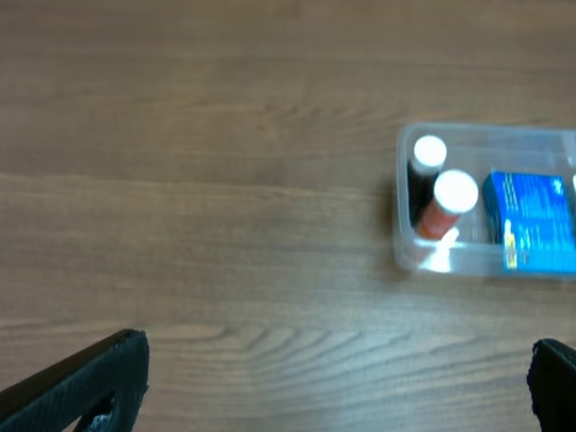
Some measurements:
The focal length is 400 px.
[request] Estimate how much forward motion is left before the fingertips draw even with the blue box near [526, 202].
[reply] The blue box: 32.0 centimetres.
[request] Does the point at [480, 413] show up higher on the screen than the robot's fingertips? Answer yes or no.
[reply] No.
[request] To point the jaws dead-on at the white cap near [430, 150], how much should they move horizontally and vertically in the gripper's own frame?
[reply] Move 8.1 centimetres right and 3.6 centimetres down.
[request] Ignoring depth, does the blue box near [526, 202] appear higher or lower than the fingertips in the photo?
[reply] In the photo, the blue box near [526, 202] appears higher than the fingertips.
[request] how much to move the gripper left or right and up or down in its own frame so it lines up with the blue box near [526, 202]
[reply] It's 20.2 centimetres right and 10.8 centimetres down in the gripper's frame.
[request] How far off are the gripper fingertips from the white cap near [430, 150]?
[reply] That's about 28.7 centimetres.
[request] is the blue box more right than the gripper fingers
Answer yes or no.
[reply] Yes
